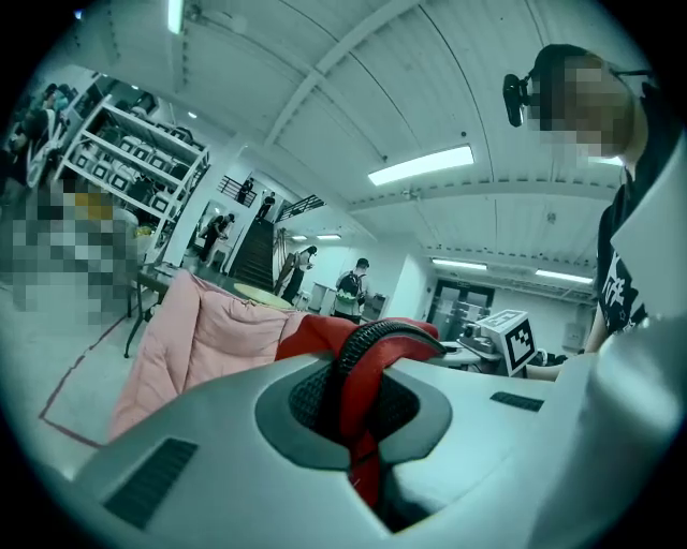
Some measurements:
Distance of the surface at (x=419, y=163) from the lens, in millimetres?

Maybe 1452 millimetres.

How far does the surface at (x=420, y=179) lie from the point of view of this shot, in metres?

2.092 metres or so.

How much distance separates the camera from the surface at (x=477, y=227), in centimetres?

The camera is 243.2 centimetres from the surface at (x=477, y=227).

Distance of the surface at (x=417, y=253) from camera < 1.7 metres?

No

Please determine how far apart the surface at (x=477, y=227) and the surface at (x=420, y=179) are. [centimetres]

Estimated: 145.3 centimetres.

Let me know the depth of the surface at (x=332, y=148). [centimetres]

Close to 212.9 centimetres.

